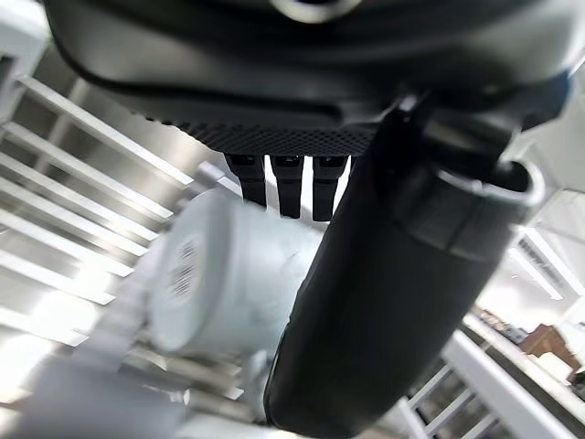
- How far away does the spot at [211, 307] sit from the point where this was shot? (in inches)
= 4.1
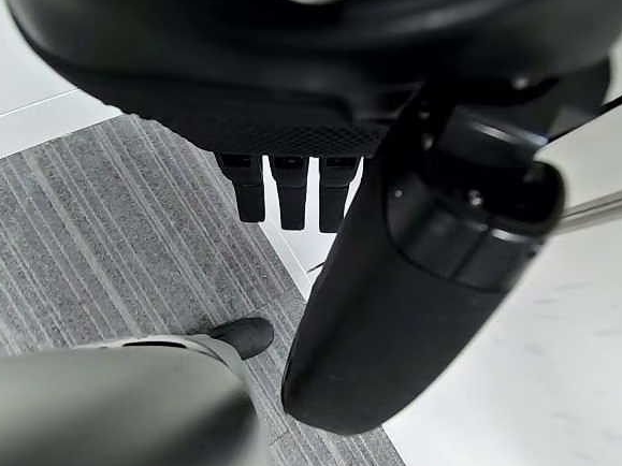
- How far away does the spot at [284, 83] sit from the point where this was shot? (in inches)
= 1.8
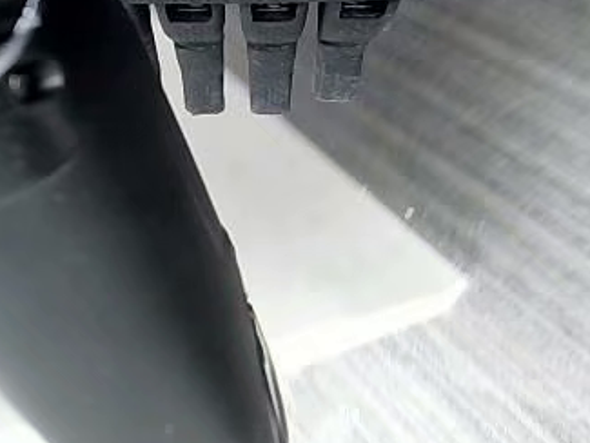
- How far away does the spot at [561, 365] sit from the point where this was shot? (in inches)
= 25.0
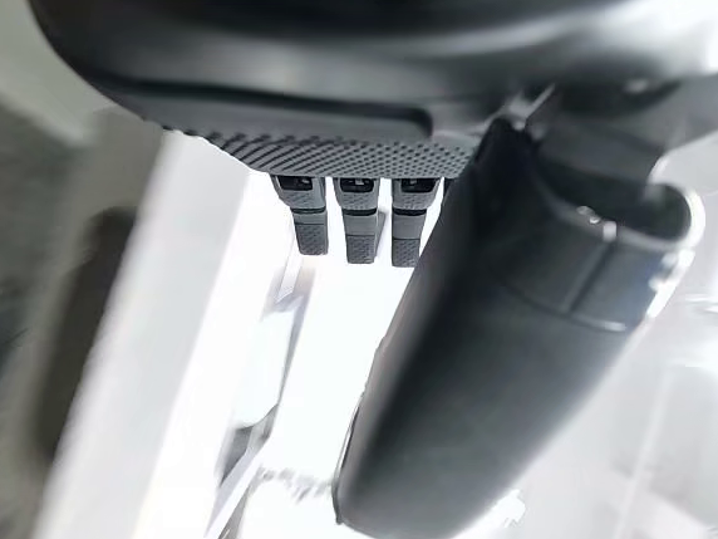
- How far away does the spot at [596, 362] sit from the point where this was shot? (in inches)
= 1.8
